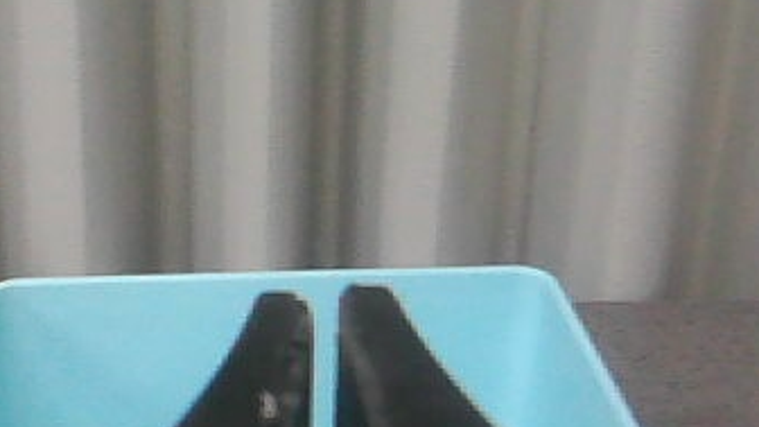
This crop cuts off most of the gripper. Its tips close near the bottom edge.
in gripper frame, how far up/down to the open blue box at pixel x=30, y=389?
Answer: down by 0.204m
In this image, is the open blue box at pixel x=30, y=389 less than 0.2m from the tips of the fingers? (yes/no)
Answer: no
